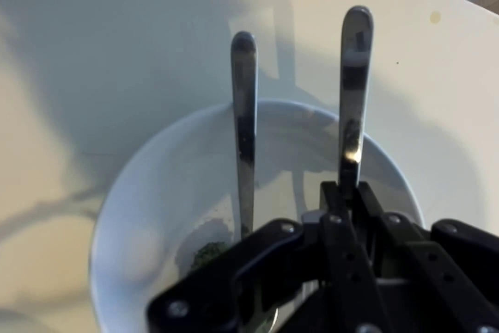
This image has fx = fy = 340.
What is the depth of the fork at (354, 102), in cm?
15.7
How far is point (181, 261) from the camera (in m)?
0.223
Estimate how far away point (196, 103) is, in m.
0.230
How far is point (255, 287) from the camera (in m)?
0.104
